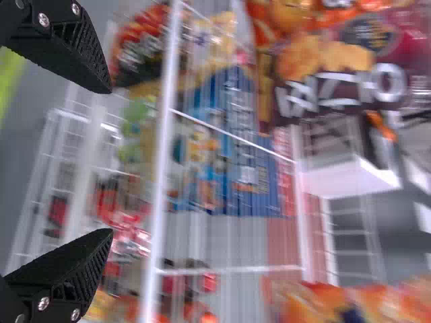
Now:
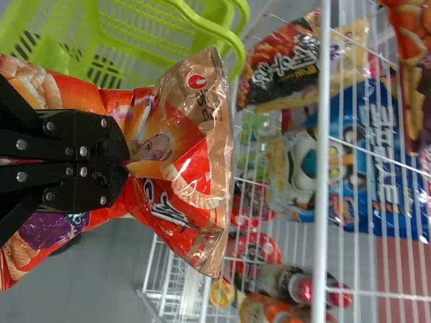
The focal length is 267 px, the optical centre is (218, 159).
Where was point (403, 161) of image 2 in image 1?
[260, 144]
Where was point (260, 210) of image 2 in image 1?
[137, 204]
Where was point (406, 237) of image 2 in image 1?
[262, 215]
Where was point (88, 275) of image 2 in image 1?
out of view
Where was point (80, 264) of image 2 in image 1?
out of view
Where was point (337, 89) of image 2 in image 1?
[205, 75]
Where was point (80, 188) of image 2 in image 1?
moved
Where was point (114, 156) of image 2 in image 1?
moved
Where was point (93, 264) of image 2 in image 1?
out of view
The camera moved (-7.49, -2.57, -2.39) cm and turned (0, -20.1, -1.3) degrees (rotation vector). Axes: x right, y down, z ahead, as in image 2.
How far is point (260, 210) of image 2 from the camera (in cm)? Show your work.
In image 1: (137, 204)
Lens distortion: small
With the camera's turn undone = (137, 204) rotated by (0, 20.1, 1.3) degrees = (232, 201)
Disparity in x = 232 - 260 = -28 px
Pixels from centre = 232 - 218 = 14 px
Depth = (focal length * move right - pixels from centre * move ahead) / disparity = (267 * (-7.49) - 14 * (-2.39)) / (-28) = (-1999.83 - (-33.46)) / (-28) = -1966.37 / (-28) = 70.2 cm
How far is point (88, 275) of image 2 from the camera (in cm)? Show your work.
In image 1: out of view, so can't triangulate
Estimated depth ≈ 103.3 cm
